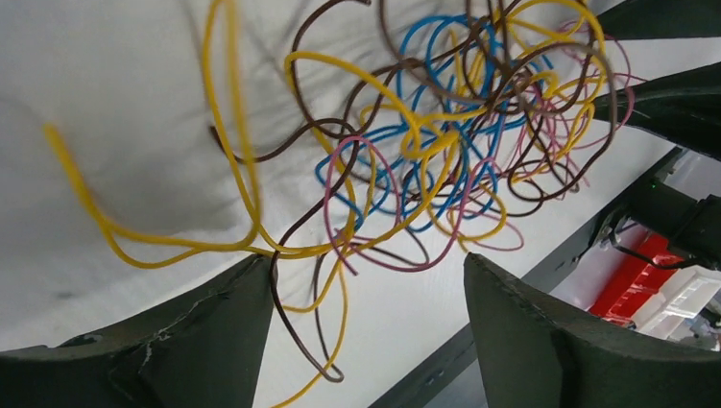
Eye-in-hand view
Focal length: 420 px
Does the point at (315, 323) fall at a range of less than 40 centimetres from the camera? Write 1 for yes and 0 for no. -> 1
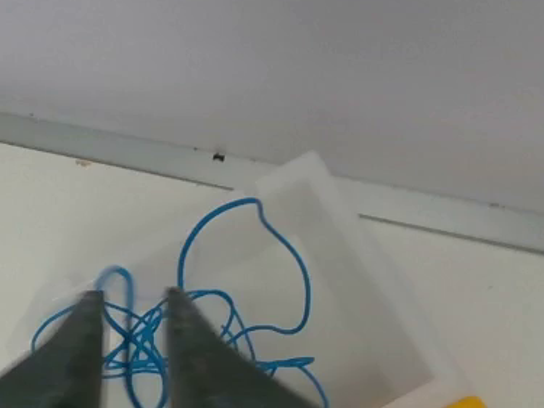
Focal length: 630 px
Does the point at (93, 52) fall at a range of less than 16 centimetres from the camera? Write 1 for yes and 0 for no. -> 0
